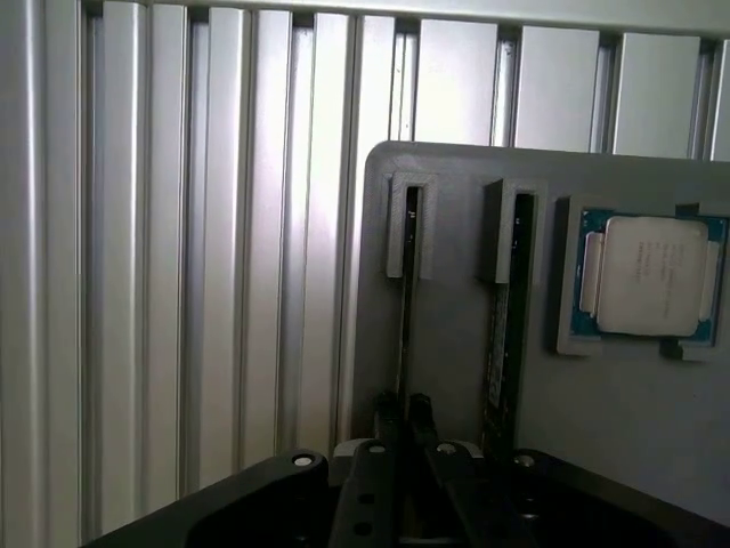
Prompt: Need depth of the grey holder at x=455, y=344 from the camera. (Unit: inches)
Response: Estimated at 6.8 in.

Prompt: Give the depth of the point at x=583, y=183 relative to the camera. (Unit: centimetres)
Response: Somewhere near 16.9 cm.

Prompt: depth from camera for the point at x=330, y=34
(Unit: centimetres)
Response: Depth: 17.2 cm.

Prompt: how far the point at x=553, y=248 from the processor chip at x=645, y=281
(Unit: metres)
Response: Looks like 0.033 m.

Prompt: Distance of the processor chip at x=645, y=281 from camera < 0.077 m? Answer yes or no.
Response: no

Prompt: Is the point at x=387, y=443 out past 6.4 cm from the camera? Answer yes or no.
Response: yes

